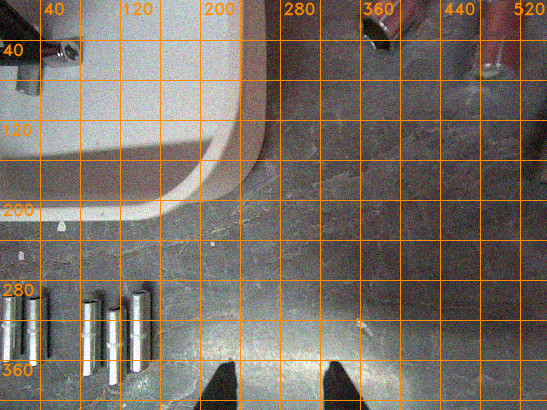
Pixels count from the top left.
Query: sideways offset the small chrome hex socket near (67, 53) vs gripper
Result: 14.9 cm left
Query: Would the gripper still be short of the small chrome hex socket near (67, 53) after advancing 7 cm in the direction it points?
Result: Yes
